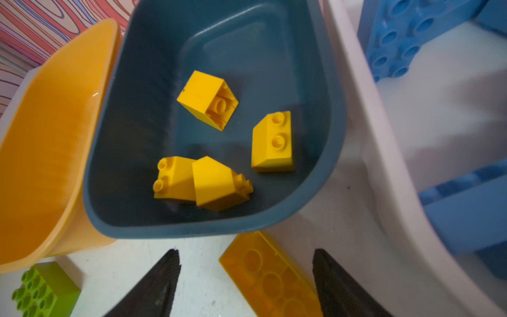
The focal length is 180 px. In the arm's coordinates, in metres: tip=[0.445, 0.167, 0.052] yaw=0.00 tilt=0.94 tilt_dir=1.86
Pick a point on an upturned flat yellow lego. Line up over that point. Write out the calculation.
Upturned flat yellow lego: at (268, 276)
Spot straight below the gripper: (251, 257)
Gap right in the image ≈ 0.010 m
Gap up in the image ≈ -0.009 m
Image right, in the arm's axes = (cos(yaw), sin(yaw)) = (cos(0.00), sin(0.00)) = (1.000, 0.000)
Image up, in the arm's axes = (-sin(yaw), cos(yaw)) = (0.000, 1.000)
Move = gap right · image right + gap up · image up = 0.010 · (1.000, 0.000) + (-0.009) · (0.000, 1.000) = (0.010, -0.009) m
Goal = tip + move = (0.445, 0.167) + (0.010, -0.009) = (0.455, 0.158) m
Length of the move = √(0.010² + (-0.009)²) = 0.013 m
Lined up already (within 0.02 m)? 0.013 < 0.02, so yes
